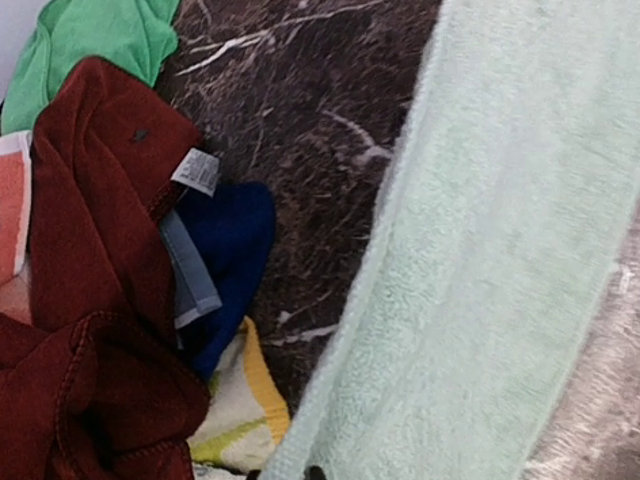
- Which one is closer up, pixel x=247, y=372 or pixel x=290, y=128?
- Pixel x=247, y=372.
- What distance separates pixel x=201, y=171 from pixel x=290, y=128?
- Around 7.0 centimeters.
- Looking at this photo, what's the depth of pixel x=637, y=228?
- Around 26.3 centimeters.
